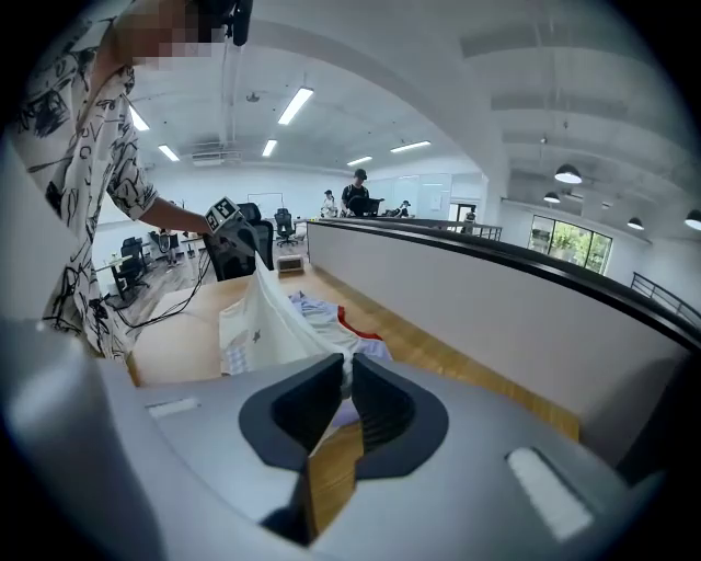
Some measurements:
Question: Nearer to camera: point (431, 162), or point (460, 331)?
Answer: point (460, 331)

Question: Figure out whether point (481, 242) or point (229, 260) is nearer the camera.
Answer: point (481, 242)

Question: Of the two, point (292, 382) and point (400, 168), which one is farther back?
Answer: point (400, 168)

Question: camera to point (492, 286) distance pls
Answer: 0.276 metres

